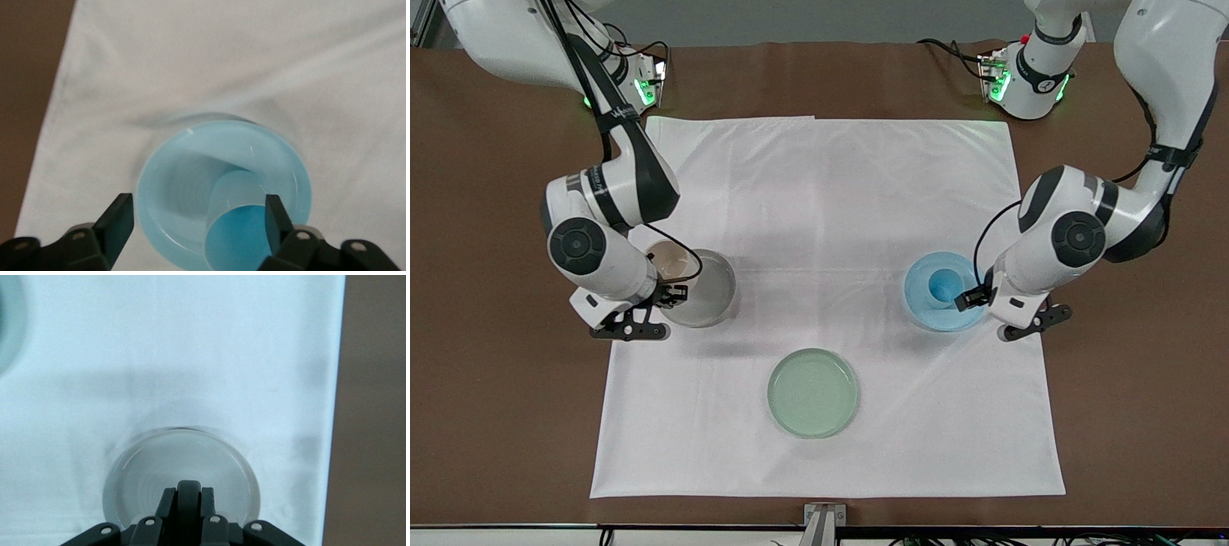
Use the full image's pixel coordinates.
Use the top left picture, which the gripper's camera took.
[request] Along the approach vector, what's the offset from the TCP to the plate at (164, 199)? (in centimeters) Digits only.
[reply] 12.8
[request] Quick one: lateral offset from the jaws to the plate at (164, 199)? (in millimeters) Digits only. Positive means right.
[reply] -45
